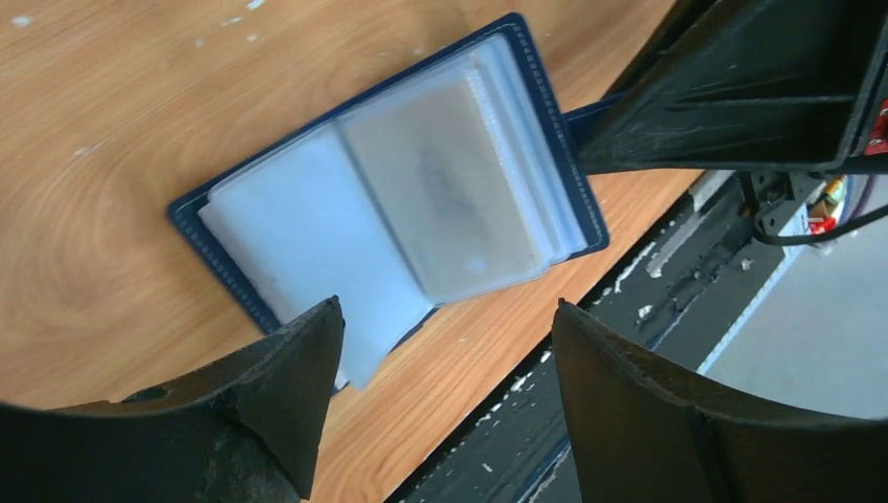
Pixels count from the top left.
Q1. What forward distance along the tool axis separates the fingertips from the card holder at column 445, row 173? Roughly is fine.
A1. About 6 cm.

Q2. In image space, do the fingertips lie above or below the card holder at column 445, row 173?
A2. Below.

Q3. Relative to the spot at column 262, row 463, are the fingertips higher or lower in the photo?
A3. Higher.

